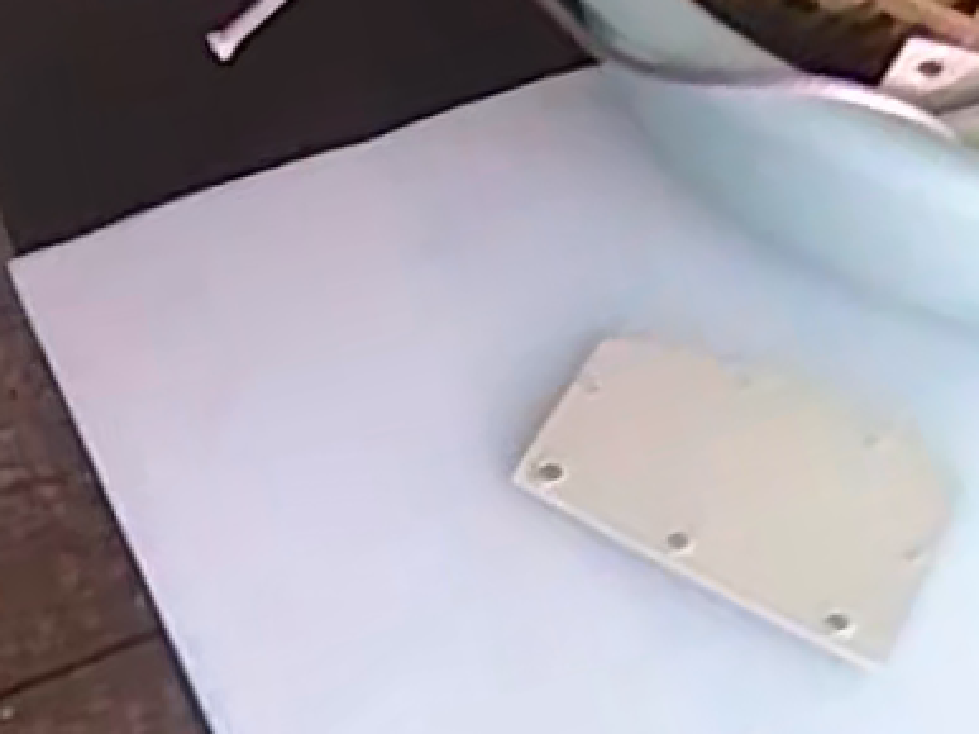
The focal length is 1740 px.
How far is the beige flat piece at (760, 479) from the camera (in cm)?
36.9
